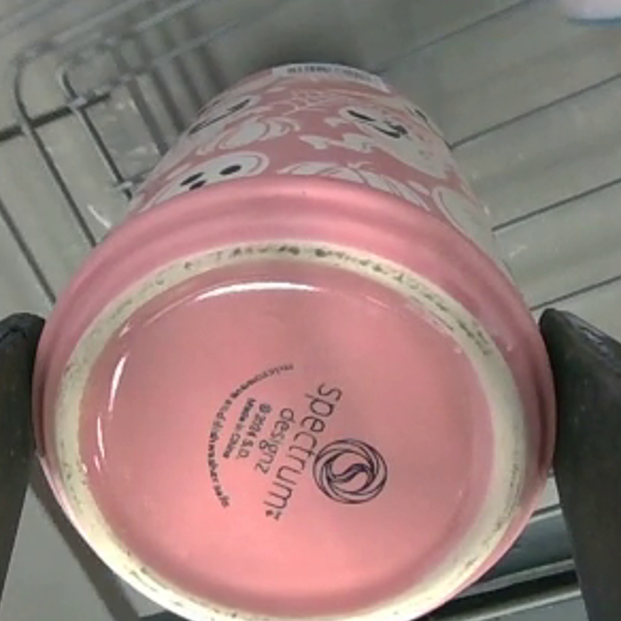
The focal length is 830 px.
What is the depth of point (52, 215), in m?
0.296
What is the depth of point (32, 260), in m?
0.302
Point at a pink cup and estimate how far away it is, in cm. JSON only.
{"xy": [317, 173], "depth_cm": 12.6}
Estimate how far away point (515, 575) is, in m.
0.330
